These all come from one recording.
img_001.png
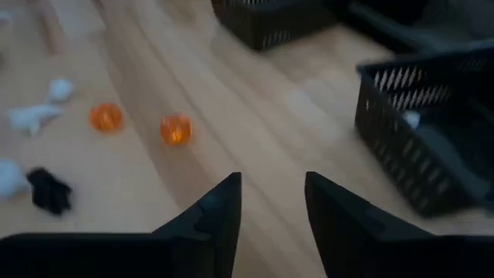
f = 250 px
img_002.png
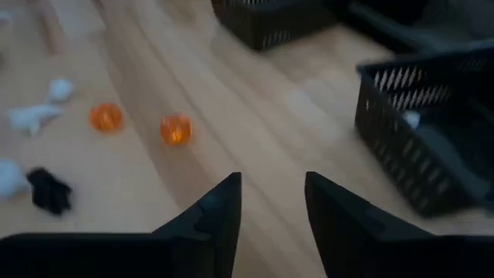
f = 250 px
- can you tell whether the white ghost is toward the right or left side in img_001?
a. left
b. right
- a
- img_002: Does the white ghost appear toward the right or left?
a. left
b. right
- a
